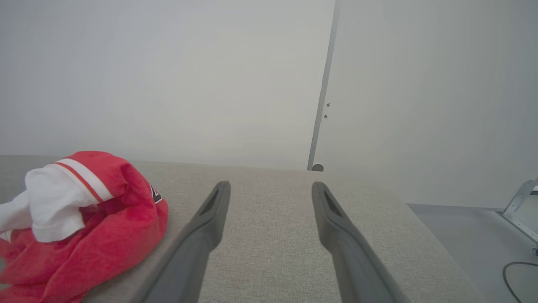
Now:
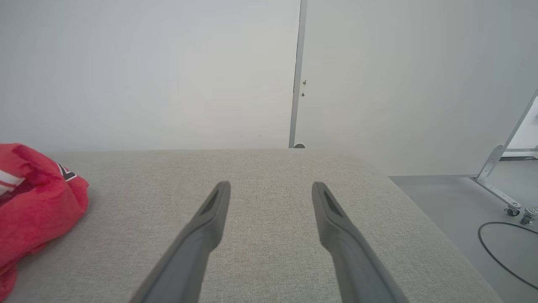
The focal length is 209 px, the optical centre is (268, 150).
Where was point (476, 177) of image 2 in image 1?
[502, 212]
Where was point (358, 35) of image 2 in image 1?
[385, 62]
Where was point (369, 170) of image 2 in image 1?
[392, 202]
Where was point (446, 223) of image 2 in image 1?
[469, 260]
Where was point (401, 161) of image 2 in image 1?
[423, 190]
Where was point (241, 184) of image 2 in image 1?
[262, 209]
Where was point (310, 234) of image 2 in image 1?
[332, 271]
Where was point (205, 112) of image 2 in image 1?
[228, 128]
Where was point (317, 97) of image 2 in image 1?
[340, 120]
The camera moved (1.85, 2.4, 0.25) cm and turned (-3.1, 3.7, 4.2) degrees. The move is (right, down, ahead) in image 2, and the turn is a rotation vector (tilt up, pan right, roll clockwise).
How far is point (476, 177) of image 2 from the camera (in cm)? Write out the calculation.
Match in image 1: (502, 212)
Lens distortion: too large to triangulate
Depth ≈ 94.9 cm
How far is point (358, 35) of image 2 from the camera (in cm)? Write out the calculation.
Match in image 1: (385, 62)
Lens distortion: small
Without the rotation = (385, 62) rotated by (3.1, -3.7, -4.2) degrees = (364, 44)
Shift in y = 44 - 35 = 9 px, too small to triangulate
Depth ≈ 63.1 cm
